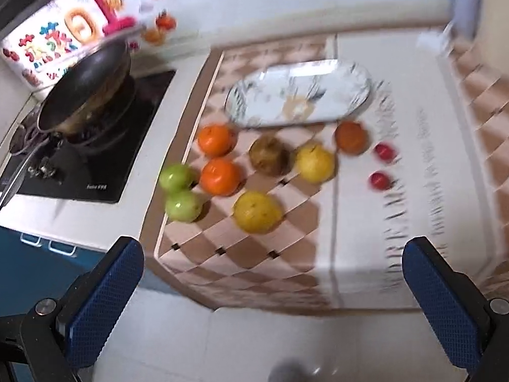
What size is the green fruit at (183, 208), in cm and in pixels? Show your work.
Real span ≈ 5.1 cm
Edge pixels: (182, 221), (186, 190)
Span in the image = sqrt((186 - 182)^2 + (221 - 190)^2) = 31 px
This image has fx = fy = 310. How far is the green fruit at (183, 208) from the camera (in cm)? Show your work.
Depth = focal length * real span / span in the image = 310 * 5.1 / 31 = 51.0 cm
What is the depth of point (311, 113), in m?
0.558
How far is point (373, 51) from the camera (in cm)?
63.0
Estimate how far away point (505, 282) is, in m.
0.391
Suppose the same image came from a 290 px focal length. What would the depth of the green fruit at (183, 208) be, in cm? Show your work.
Depth = focal length * real span / span in the image = 290 * 5.1 / 31 = 47.7 cm
